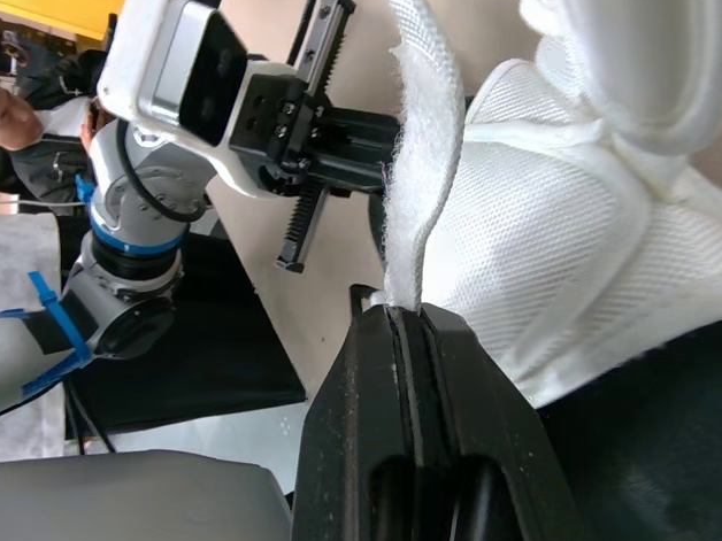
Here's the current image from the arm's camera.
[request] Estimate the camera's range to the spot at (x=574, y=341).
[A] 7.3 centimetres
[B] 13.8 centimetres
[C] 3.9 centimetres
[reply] [B]
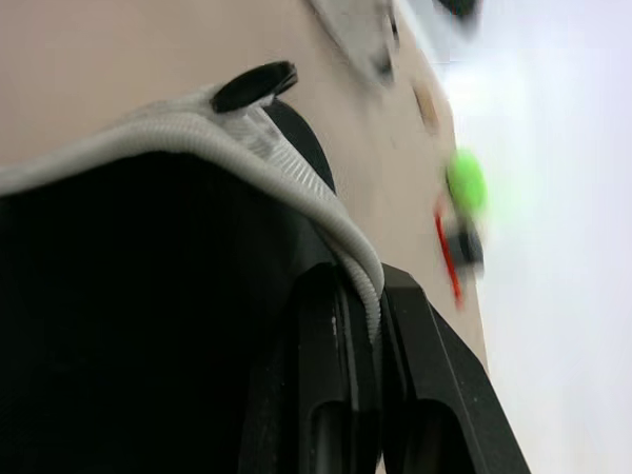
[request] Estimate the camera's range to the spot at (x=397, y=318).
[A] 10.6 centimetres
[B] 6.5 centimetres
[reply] [B]
